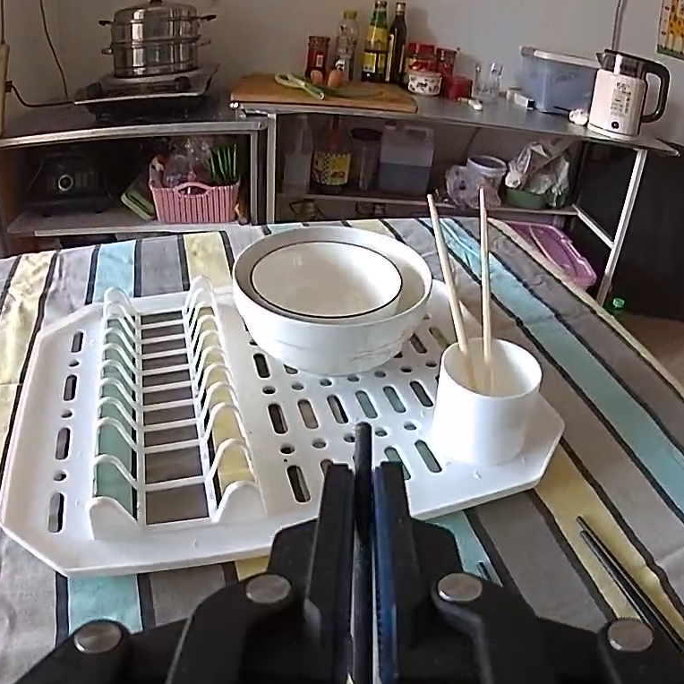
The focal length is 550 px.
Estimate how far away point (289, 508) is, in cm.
32.4
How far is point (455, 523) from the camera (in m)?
0.332
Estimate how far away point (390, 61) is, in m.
1.494
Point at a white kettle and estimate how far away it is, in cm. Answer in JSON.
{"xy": [619, 94], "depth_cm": 122.7}
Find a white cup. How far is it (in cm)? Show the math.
Pixel: (474, 430)
Endpoints: (437, 394), (533, 410)
Span in pixels = √((533 - 437)² + (410 - 394)²) = 97 px
Physical span ≈ 6.4 cm
Depth = focal length · physical span / span in pixels = 550 · 6.4 / 97 = 36.3 cm
